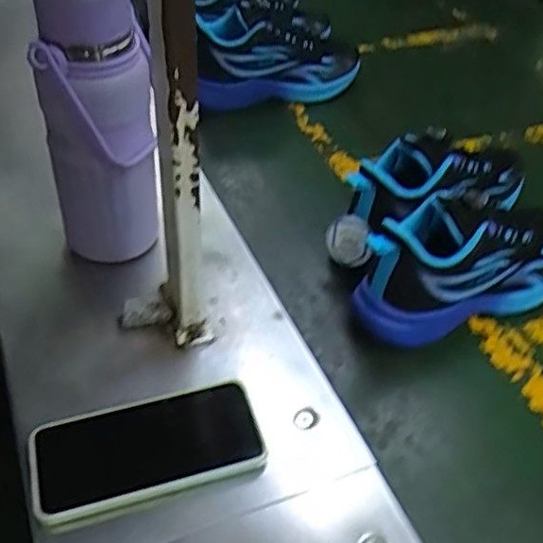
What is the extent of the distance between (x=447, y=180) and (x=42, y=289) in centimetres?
40.3

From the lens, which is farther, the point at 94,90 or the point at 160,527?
the point at 94,90

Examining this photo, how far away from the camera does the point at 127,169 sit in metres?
0.560

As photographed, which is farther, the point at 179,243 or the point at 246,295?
the point at 246,295

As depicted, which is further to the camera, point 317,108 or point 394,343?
point 317,108

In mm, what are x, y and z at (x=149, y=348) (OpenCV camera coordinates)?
(-104, 66, 562)

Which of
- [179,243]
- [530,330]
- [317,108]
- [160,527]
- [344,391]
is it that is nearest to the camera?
[160,527]

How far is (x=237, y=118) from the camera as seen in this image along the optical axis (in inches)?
33.70

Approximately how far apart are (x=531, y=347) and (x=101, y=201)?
1.350ft

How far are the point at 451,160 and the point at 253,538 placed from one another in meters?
0.391

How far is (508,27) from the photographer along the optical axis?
3.744ft

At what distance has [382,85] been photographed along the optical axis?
0.983m

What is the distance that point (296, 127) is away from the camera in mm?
881

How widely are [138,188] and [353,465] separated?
0.296 m

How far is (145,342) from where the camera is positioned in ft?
1.860

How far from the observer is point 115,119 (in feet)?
1.716

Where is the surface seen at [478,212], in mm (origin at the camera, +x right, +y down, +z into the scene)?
(175, -50, 560)

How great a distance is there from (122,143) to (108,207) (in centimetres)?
7.5

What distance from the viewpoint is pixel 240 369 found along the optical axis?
21.63 inches

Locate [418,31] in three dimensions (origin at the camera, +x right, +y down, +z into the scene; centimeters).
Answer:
(25.0, -40.6, 112.5)

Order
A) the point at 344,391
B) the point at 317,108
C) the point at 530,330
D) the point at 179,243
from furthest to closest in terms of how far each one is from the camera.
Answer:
the point at 317,108 → the point at 530,330 → the point at 344,391 → the point at 179,243

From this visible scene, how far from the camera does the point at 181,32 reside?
404 mm

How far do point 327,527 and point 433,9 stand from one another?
1049mm
